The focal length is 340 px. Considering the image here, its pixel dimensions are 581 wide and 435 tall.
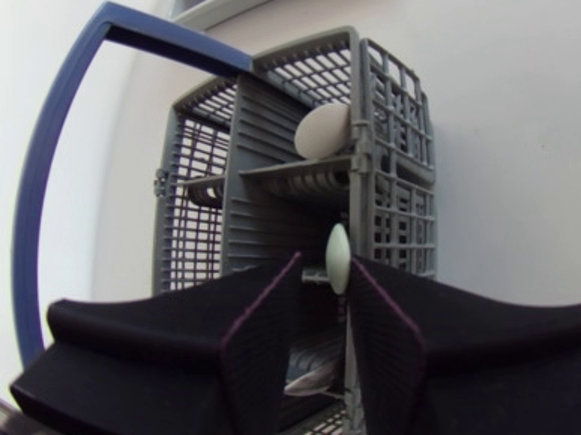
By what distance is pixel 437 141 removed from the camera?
0.22 metres

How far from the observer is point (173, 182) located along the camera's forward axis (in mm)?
220

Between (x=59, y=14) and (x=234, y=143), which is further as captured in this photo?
(x=59, y=14)

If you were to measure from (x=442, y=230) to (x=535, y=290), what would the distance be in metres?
0.08

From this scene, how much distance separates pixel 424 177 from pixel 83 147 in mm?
658

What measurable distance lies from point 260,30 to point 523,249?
13.92 inches

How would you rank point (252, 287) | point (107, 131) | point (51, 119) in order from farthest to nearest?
point (107, 131) > point (51, 119) > point (252, 287)

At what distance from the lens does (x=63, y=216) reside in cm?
57.8

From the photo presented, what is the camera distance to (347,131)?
0.13m

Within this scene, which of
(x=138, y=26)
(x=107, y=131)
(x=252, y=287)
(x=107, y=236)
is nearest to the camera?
(x=252, y=287)

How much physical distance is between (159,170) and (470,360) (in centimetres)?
21.5

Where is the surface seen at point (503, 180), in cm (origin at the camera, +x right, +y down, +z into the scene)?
(13.5, -2.0, 18.6)

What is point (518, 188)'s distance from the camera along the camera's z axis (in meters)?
0.18

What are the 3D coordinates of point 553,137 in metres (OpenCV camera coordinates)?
(0.165, -0.046, 0.164)

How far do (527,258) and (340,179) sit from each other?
130mm

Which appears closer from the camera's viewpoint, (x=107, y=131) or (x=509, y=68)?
(x=509, y=68)

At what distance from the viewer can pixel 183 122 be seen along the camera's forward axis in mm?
226

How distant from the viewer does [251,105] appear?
17.9 centimetres

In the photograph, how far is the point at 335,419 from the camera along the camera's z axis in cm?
20.5

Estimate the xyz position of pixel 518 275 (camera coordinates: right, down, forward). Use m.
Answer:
(0.139, 0.041, 0.175)

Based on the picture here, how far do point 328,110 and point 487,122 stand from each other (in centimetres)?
13.9

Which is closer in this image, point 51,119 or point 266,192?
point 51,119

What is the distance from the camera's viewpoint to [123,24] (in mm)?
113
